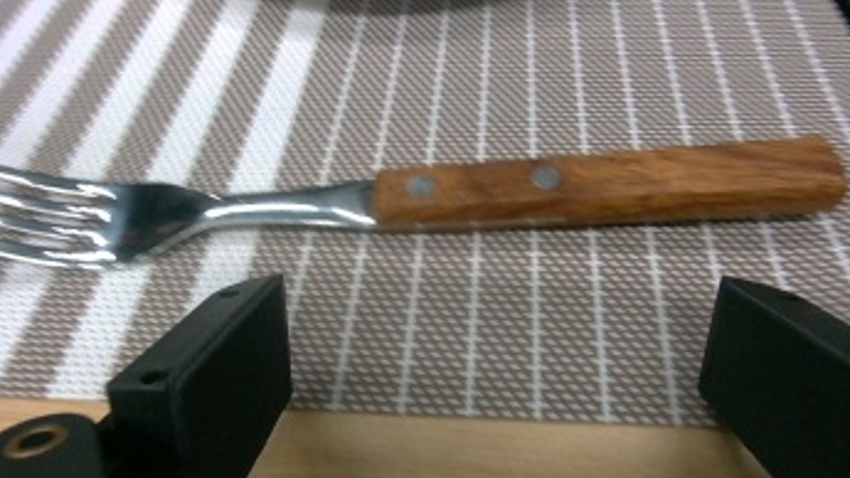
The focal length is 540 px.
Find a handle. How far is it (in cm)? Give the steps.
Pixel: (728, 181)
Edge pixels: (375, 207), (840, 173)
Size in the image = √((840 − 375)² + (207 − 173)²) = 466 px
True size ≈ 9.5 cm
Depth = focal length × true size / size in the image = 540 × 9.5 / 466 = 11.0 cm
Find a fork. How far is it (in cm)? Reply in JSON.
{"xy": [82, 225], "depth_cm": 12.4}
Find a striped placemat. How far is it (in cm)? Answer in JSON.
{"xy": [237, 89], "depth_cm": 14.8}
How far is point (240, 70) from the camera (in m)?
0.152
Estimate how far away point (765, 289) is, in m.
0.080
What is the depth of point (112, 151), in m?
0.139
